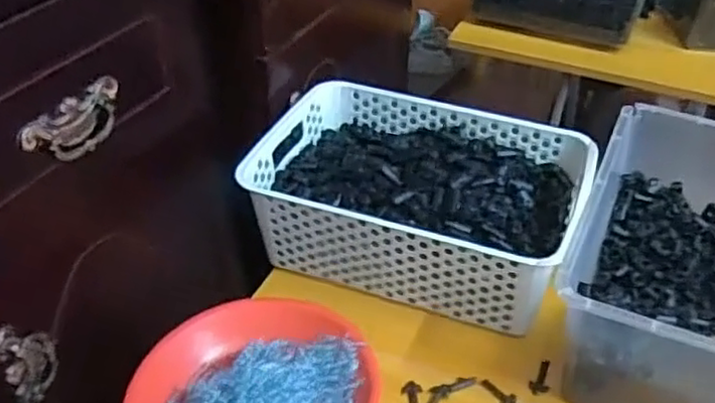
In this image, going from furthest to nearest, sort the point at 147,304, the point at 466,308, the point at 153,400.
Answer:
the point at 147,304 > the point at 466,308 > the point at 153,400

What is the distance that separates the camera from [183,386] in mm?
578

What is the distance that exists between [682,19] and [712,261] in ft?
2.12

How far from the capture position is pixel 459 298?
622 millimetres

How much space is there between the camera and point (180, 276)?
738 millimetres

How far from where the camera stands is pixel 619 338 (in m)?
0.51

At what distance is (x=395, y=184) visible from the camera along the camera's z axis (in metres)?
0.66

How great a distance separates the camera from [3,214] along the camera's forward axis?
1.770 feet

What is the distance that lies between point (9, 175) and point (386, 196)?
12.09 inches

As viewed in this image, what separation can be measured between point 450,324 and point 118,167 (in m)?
0.33

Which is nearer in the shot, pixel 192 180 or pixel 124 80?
pixel 124 80

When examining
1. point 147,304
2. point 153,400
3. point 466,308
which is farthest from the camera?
point 147,304

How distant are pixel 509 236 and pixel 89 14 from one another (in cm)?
40.0

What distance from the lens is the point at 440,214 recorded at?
635 millimetres

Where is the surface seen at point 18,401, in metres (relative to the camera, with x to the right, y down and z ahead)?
(-0.271, 0.161, 0.583)

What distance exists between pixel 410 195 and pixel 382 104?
0.16 meters

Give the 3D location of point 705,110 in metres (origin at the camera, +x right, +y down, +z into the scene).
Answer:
(0.661, -0.173, 1.263)

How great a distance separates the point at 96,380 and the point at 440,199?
1.133 ft

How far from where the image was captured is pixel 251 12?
2.178ft

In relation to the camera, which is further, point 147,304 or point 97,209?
point 147,304

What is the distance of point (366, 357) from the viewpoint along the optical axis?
1.893ft

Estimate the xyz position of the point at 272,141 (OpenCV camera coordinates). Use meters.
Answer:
(-0.081, -0.058, 0.682)
